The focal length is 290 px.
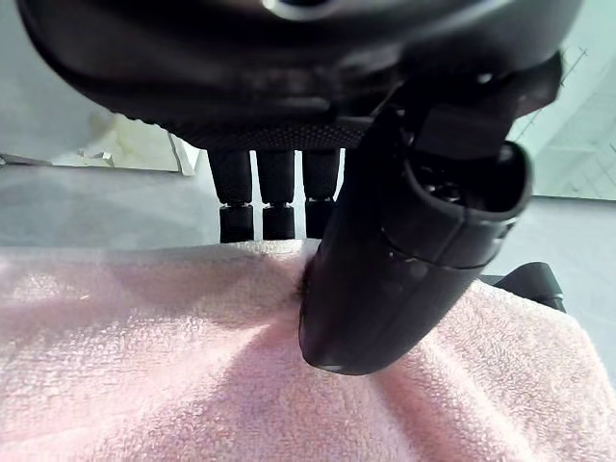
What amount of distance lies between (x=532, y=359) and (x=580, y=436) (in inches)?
0.93

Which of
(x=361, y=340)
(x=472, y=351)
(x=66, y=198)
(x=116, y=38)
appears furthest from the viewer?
(x=66, y=198)

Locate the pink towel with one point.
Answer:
(192,385)

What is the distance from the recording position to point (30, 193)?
24.4 cm

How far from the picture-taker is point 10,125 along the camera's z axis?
8.69 inches

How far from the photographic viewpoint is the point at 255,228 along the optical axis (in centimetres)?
15.1

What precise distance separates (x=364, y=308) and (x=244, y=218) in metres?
0.07

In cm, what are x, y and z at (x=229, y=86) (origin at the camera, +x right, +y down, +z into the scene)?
(-1.5, -2.6, 4.9)

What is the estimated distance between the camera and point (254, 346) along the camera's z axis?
8.8 centimetres

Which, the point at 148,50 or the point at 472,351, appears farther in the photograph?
the point at 472,351

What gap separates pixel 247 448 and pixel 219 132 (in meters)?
0.08

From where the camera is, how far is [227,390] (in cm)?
8.5

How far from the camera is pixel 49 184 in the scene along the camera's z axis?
0.824ft

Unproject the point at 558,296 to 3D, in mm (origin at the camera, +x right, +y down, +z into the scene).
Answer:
(114, 25, 141)

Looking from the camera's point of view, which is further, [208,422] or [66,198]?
[66,198]

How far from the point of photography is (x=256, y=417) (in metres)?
0.08

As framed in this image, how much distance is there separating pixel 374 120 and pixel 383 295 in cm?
3.6

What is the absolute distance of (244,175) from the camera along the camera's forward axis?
114mm
